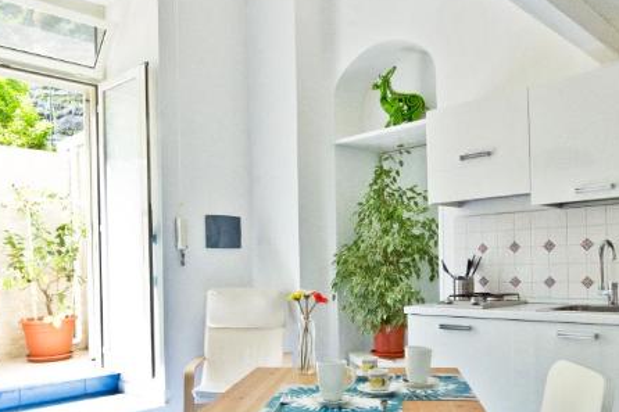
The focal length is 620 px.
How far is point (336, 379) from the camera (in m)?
1.714
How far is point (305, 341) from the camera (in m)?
2.146
